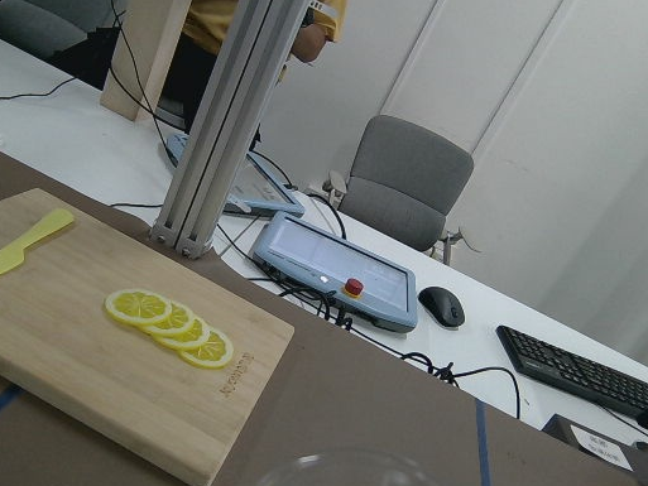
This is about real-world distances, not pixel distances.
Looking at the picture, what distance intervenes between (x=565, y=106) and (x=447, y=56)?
19.91 inches

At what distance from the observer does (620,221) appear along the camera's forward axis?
2.487 m

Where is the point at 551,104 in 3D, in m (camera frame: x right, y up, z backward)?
(0.902, 0.552, -2.373)

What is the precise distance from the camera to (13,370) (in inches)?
16.36

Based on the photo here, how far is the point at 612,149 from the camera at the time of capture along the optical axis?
240.0cm

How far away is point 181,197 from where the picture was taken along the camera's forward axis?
0.648 meters

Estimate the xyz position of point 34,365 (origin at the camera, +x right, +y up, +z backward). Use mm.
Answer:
(-214, -91, -421)

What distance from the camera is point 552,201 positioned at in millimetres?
2498

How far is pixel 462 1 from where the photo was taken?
7.515 ft

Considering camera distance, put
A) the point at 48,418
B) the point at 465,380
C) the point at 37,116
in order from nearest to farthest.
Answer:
the point at 48,418, the point at 465,380, the point at 37,116

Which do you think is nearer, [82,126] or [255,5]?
[255,5]

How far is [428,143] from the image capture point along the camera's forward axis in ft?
7.029

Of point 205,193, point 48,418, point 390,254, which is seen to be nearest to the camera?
point 48,418

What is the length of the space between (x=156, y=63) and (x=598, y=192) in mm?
1920

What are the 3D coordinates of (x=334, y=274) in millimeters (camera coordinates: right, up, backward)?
(17, -54, -997)

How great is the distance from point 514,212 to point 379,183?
70.4 cm

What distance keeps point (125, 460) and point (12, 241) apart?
0.820 feet

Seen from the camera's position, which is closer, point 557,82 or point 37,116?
point 37,116

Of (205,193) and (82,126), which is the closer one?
(205,193)

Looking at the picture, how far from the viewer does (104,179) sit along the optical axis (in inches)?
39.01

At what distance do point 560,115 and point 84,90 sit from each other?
6.018ft

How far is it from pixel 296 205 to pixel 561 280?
181.2 cm

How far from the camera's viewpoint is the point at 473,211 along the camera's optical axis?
2.560 meters
